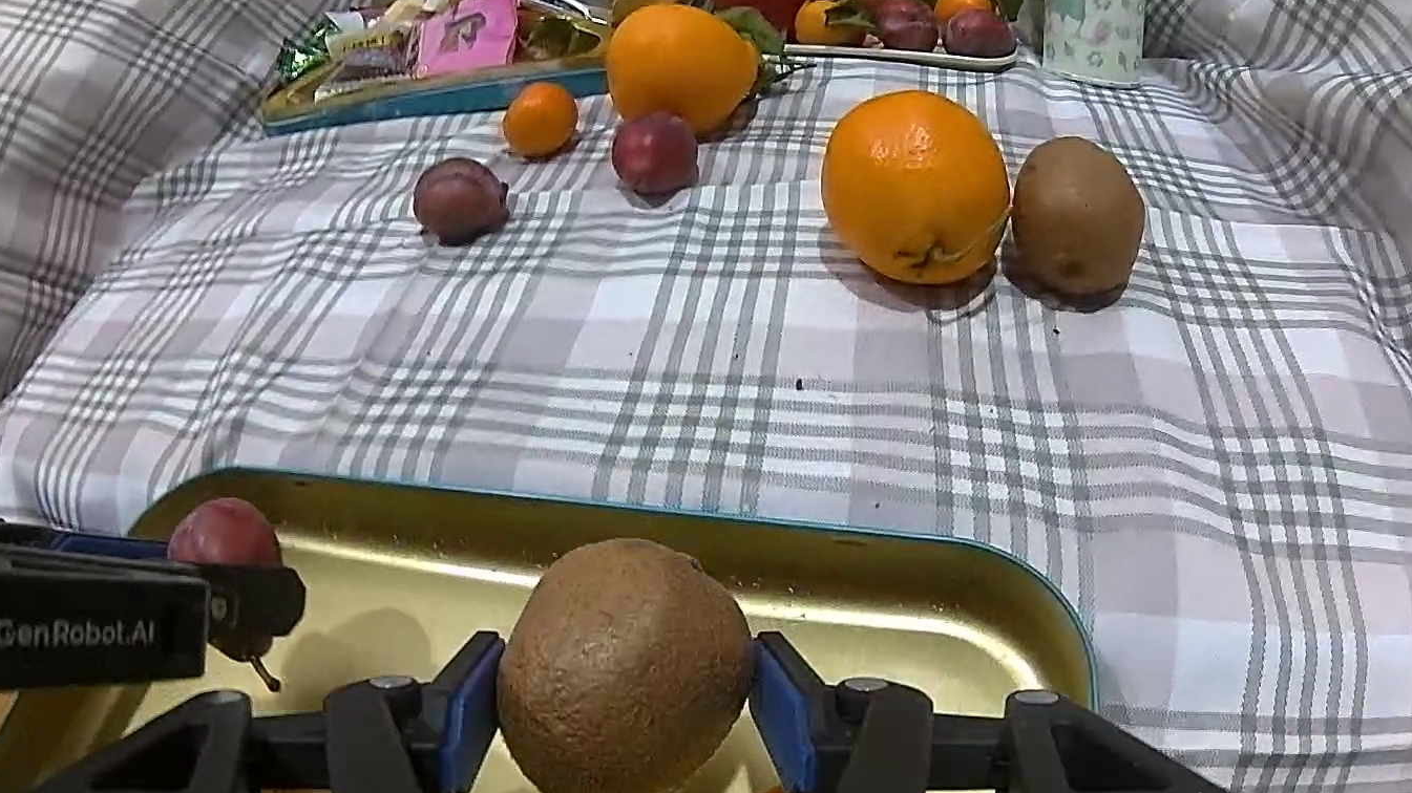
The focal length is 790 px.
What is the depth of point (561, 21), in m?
0.400
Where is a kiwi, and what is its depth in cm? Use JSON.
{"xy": [624, 673], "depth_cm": 11.6}
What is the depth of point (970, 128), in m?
0.232
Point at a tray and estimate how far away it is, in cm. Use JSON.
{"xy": [931, 611], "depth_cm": 19.9}
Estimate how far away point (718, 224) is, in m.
0.314
